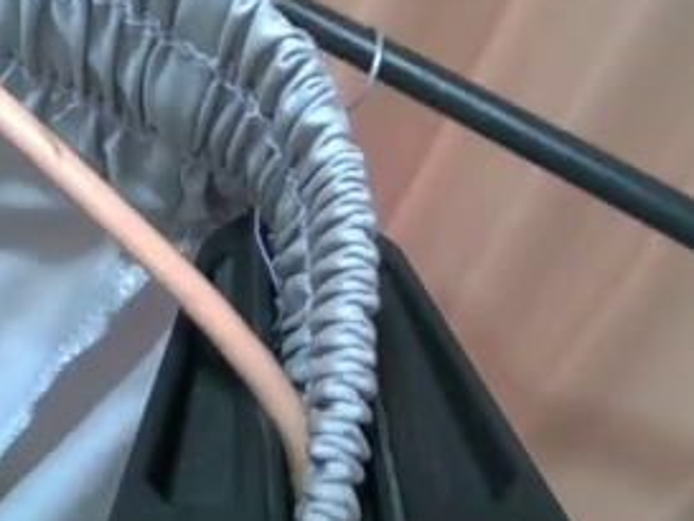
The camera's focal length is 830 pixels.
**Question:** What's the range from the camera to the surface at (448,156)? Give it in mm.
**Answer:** ~664 mm.

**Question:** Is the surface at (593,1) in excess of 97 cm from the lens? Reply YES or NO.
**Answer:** NO.

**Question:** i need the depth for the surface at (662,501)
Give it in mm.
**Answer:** ~728 mm.

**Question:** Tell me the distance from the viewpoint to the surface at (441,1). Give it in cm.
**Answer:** ~62.4 cm.

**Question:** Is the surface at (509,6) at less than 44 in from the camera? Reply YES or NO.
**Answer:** YES.

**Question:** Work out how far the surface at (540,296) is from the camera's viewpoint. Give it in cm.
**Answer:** ~68.9 cm.

